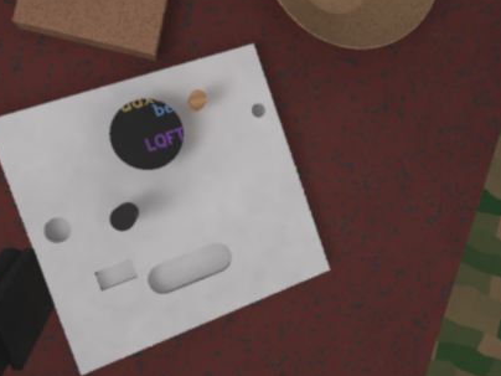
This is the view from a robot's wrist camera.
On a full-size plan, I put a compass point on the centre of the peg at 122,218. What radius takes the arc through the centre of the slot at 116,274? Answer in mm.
49
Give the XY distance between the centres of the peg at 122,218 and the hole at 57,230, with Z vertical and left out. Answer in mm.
53
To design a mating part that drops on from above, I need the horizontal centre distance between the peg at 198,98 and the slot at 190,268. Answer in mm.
135
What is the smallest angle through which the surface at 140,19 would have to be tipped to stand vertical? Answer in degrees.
90
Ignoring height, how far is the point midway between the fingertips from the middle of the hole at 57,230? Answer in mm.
110
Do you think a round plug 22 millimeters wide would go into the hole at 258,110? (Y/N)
N
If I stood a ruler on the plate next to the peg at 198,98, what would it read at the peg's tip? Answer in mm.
29
